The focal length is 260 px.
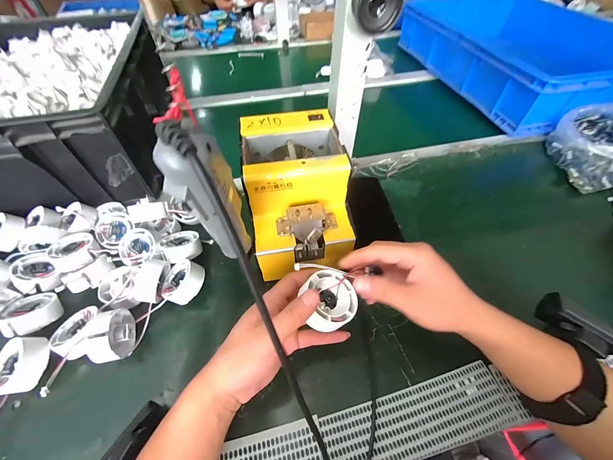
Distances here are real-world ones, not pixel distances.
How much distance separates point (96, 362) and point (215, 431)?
16.4 centimetres

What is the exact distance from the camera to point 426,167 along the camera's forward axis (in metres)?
0.509

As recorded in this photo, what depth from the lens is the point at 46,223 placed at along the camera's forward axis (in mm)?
396

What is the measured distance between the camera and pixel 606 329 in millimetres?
256

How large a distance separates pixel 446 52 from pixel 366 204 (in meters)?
0.534

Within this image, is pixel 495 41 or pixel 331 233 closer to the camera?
pixel 331 233

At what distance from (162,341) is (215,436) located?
15.7cm

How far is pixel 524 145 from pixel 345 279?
55.2cm

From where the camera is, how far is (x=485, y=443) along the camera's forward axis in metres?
0.403

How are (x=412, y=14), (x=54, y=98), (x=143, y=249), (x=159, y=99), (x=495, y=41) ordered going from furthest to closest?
(x=495, y=41) → (x=412, y=14) → (x=159, y=99) → (x=54, y=98) → (x=143, y=249)

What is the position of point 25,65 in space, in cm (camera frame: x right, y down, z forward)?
(-53.2, -31.2, 49.6)

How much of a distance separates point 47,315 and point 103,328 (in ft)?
0.314

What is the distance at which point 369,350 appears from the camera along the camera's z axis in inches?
12.30

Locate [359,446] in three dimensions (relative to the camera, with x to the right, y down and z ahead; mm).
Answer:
(53, 217, 263)

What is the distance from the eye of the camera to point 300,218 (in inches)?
12.13

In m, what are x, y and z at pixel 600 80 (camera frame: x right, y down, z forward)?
(0.533, -0.271, 0.475)

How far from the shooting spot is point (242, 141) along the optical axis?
331 mm

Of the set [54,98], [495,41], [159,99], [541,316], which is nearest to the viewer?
[541,316]

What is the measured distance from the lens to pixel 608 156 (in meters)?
0.468

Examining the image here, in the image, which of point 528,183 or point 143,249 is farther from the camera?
point 528,183

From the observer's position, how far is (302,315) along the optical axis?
225mm

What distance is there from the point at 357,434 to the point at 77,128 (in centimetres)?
49.9
